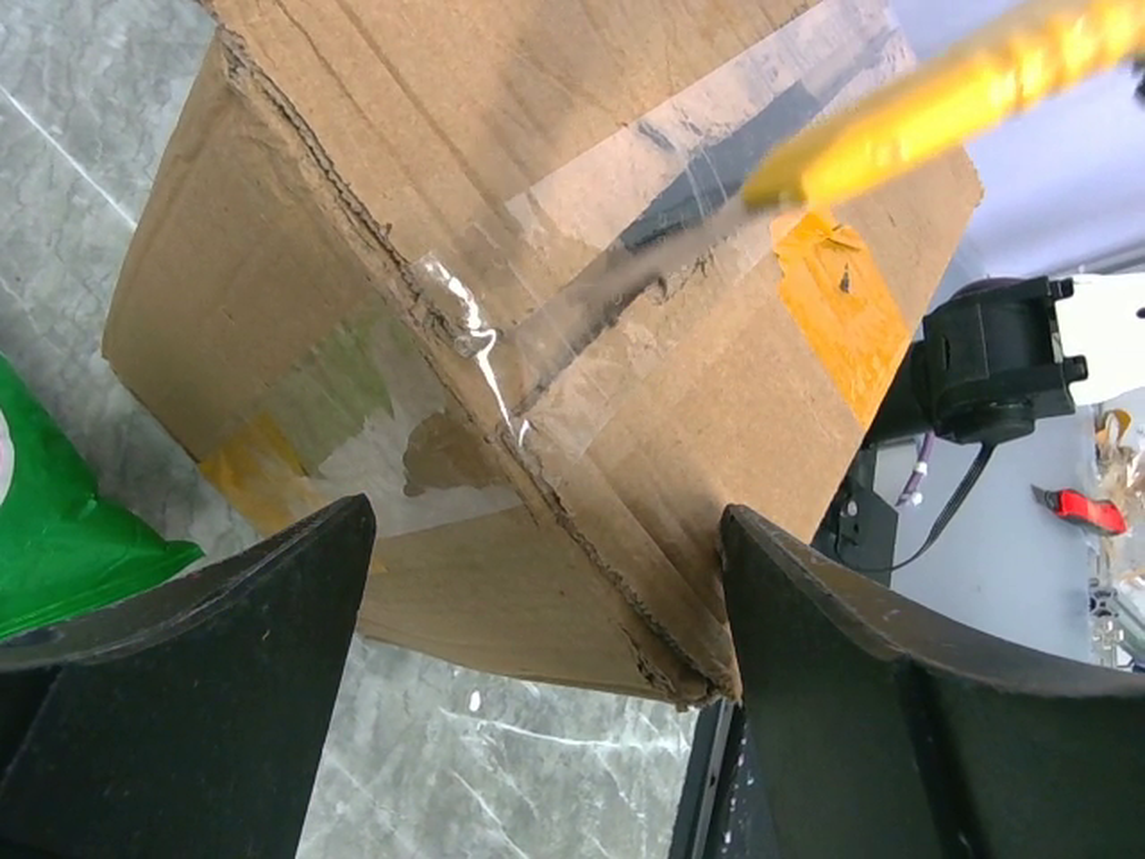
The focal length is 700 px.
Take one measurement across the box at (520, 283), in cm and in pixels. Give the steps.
Physical size ≈ 18.2 cm
Endpoints: (162, 165), (877, 401)
Apparent size = √((877 − 162)² + (401 − 165)²) = 753 px
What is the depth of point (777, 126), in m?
0.186
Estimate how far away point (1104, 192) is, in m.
0.625
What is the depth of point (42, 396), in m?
0.228
